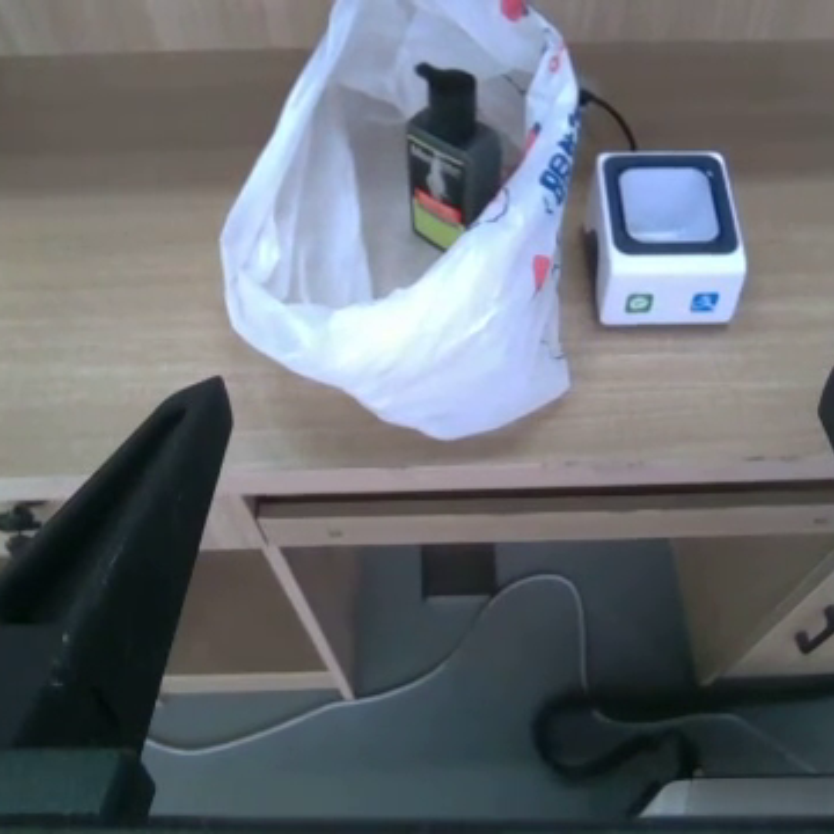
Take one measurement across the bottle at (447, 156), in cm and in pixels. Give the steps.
True size ~ 6.4 cm
Edge pixels: (408, 156), (501, 156)
Size in pixels = 501 - 408 = 93 px
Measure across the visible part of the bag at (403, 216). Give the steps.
True size ~ 22.1 cm
Edge pixels: (231, 210), (560, 223)
Size in pixels = sqrt((560 - 231)**2 + (223 - 210)**2) = 329 px
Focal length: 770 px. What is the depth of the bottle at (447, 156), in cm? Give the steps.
Depth = focal length * true size / size in pixels = 770 * 6.4 / 93 = 53.0 cm
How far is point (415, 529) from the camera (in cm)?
58.8
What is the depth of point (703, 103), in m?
0.693
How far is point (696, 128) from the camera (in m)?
0.672
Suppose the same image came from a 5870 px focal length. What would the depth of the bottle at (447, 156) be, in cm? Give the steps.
Depth = focal length * true size / size in pixels = 5870 * 6.4 / 93 = 404.0 cm
